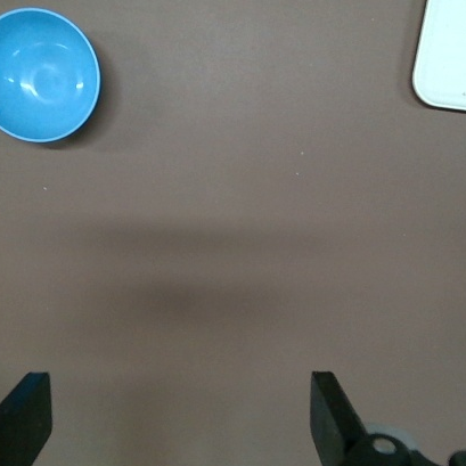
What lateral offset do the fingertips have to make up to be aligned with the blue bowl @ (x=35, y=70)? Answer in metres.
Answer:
0.185 metres left.
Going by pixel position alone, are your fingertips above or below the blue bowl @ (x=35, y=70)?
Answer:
Below.
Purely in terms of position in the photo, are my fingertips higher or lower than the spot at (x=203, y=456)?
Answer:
Higher.
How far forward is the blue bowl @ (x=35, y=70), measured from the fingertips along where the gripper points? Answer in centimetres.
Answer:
Roughly 34.6 centimetres.
